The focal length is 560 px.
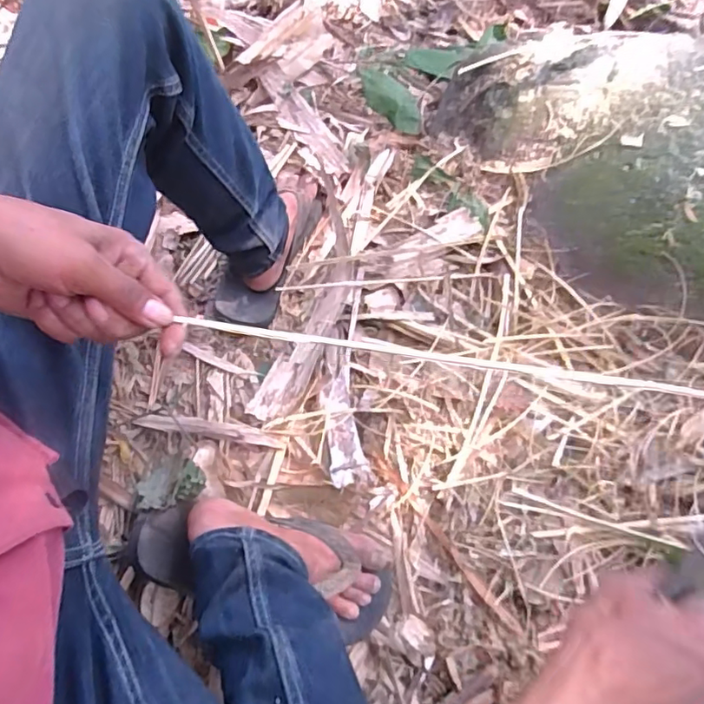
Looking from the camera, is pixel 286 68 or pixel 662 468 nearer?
pixel 662 468

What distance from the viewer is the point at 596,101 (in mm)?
769

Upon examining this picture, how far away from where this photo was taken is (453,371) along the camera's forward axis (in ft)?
2.30

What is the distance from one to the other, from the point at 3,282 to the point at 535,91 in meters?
0.74

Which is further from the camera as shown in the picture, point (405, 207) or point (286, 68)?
point (286, 68)

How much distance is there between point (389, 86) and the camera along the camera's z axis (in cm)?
91.7

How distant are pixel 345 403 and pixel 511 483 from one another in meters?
0.20

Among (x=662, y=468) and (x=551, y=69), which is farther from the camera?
(x=551, y=69)

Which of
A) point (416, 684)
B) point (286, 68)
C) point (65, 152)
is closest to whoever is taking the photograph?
point (65, 152)

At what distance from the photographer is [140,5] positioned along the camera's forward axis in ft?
1.12

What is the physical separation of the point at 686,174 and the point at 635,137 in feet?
0.25

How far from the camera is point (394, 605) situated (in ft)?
2.00

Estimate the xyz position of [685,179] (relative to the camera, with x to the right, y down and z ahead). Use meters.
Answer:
(0.383, -0.207, 0.723)

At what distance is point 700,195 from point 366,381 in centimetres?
44.4

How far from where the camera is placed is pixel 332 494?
2.044 feet

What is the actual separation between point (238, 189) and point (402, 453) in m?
0.34

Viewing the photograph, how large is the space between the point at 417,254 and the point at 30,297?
56.2cm

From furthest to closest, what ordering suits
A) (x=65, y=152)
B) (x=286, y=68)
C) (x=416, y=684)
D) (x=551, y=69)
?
1. (x=286, y=68)
2. (x=551, y=69)
3. (x=416, y=684)
4. (x=65, y=152)

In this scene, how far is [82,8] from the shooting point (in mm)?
317

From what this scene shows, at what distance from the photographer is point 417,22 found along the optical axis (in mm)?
1291

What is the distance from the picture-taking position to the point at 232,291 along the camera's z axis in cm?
74.2

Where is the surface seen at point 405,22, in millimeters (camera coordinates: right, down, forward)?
(115, -765, 1285)

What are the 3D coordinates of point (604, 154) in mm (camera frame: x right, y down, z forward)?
(309, -253, 754)
